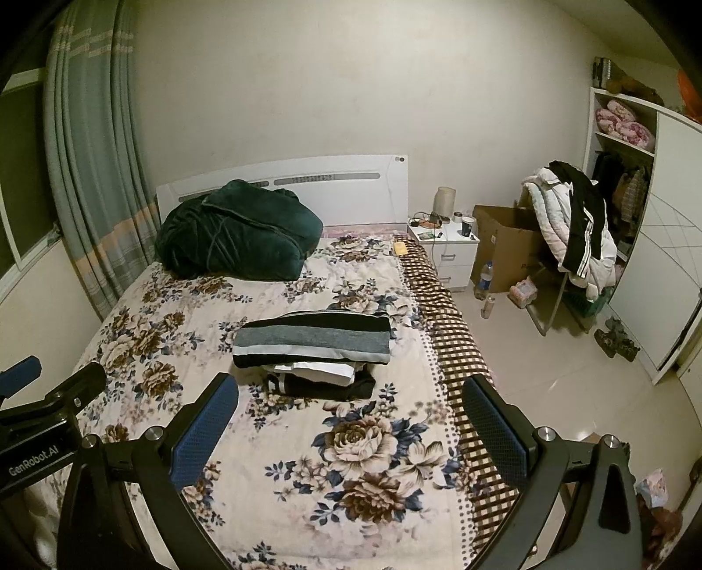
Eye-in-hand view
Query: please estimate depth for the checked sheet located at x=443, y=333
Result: 91.0 centimeters
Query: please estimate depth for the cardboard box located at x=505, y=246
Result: 156.4 centimeters
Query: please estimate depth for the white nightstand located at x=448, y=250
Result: 163.1 centimeters
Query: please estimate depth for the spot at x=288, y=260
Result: 121.0 centimeters
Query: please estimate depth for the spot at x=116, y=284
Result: 118.5 centimeters
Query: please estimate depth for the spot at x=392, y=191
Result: 163.7 centimeters
